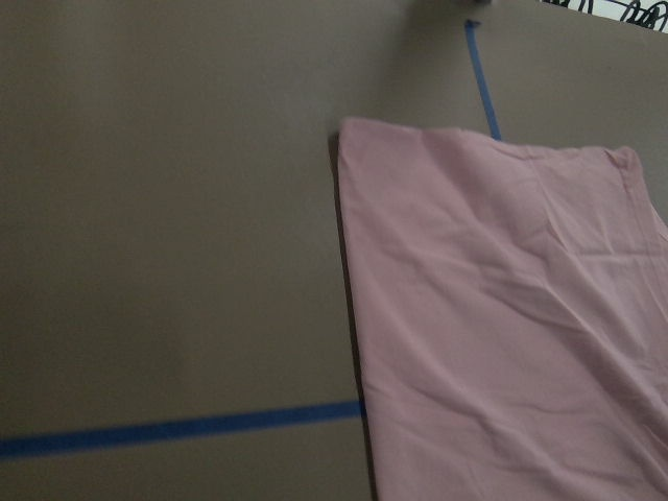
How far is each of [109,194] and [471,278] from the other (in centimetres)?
24.1

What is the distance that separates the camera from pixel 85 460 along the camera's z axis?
0.225 m

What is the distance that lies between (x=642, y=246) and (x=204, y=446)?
0.399 m

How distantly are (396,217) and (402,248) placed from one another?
23 mm

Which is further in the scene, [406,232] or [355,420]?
[406,232]

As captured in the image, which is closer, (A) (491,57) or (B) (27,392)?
(B) (27,392)

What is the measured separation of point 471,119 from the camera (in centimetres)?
40.3

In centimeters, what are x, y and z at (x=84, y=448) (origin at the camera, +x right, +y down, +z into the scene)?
(-11.7, 9.1, 22.7)

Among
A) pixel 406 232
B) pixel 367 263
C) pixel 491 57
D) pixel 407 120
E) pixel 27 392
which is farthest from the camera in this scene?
pixel 491 57

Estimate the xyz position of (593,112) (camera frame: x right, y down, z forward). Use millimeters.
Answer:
(252, -137, 471)

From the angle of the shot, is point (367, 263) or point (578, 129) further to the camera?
point (578, 129)

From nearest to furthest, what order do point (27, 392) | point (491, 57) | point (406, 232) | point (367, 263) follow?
point (27, 392) → point (367, 263) → point (406, 232) → point (491, 57)

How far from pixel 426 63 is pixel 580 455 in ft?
1.046

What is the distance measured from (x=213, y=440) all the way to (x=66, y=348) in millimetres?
86

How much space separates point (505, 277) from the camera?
35.8cm

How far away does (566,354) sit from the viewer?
35.1cm

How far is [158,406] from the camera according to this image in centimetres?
24.4

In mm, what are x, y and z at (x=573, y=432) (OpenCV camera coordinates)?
(163, 123, 331)

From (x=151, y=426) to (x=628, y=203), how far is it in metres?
0.433

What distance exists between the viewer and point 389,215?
0.338m

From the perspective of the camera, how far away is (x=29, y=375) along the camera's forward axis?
9.03 inches

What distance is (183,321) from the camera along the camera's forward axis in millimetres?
263

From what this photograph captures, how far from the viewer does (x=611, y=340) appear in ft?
1.221
